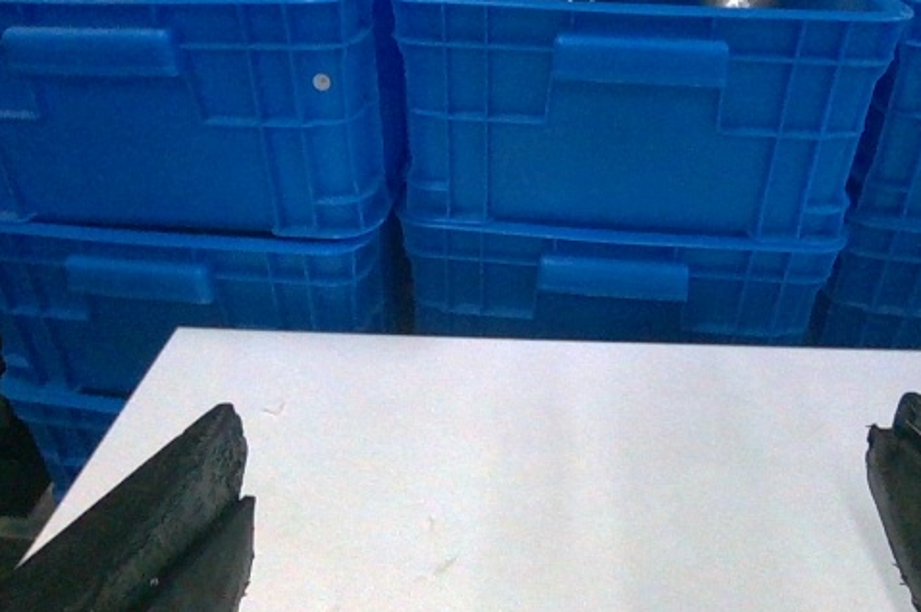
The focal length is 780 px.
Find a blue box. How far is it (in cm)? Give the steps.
Location: (657, 112)
Edges: (405, 60), (879, 74)
Size in the image = √((879 − 405)² + (74 − 60)²) = 474 px
Actual size ≈ 29.2 cm
Depth = focal length × actual size ÷ size in the image = 780 × 29.2 ÷ 474 = 48.1 cm
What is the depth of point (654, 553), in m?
0.380
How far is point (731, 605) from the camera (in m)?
0.356
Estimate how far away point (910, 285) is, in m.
0.580
